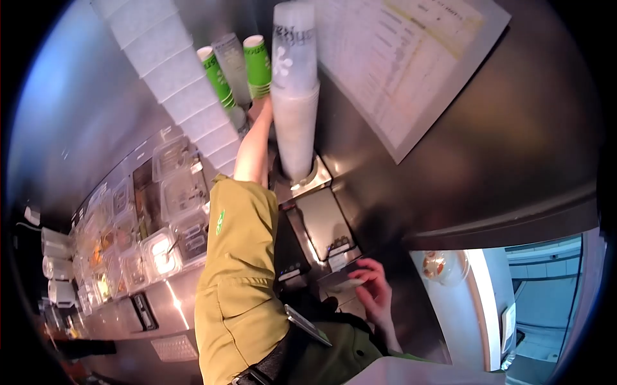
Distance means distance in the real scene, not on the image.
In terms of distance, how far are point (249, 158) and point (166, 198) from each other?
1.592ft

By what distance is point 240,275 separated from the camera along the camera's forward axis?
0.529 feet

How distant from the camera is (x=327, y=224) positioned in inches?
20.66

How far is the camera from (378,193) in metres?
0.537

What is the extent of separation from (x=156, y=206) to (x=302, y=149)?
77.0 cm

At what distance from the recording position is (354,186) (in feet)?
1.881

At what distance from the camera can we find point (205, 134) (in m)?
0.279

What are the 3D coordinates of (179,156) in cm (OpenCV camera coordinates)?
(-47.1, -13.3, 58.9)

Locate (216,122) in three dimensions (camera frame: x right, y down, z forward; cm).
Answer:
(-15.0, -11.3, 27.6)

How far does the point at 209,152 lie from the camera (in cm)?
32.8

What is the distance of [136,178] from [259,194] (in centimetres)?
99.6

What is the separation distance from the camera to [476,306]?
246 millimetres

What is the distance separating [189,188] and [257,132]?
1.308ft

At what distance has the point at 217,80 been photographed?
1.385 ft

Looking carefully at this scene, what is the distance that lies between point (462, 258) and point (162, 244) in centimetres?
79.9

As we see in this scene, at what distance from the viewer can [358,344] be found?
21.3cm

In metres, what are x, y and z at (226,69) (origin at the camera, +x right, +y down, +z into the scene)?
(-0.266, -0.389, 0.489)

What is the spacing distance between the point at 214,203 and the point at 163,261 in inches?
20.71
